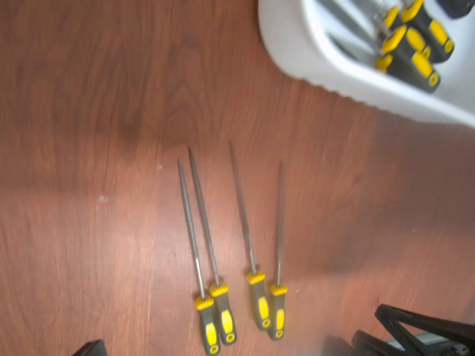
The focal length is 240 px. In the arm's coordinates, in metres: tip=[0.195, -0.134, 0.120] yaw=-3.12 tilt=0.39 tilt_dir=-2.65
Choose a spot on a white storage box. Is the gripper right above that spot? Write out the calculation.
White storage box: at (467, 102)
Where the gripper would land: (170, 239)
Gap right in the image ~ 0.275 m
Gap up in the image ~ 0.103 m
Image right, in the arm's axes = (cos(yaw), sin(yaw)) = (cos(-3.12), sin(-3.12)) = (-1.000, -0.022)
Image up, in the arm's axes = (-sin(yaw), cos(yaw)) = (0.022, -1.000)
Move = gap right * image right + gap up * image up = 0.275 * (-1.000, -0.022) + 0.103 * (0.022, -1.000) = (-0.273, -0.109) m
Goal = tip + move = (0.195, -0.134) + (-0.273, -0.109) = (-0.078, -0.243) m
Distance to move = sqrt((-0.273)**2 + (-0.109)**2) = 0.294 m
Lined up (within 0.02 m)? 0.294 >= 0.02, so no
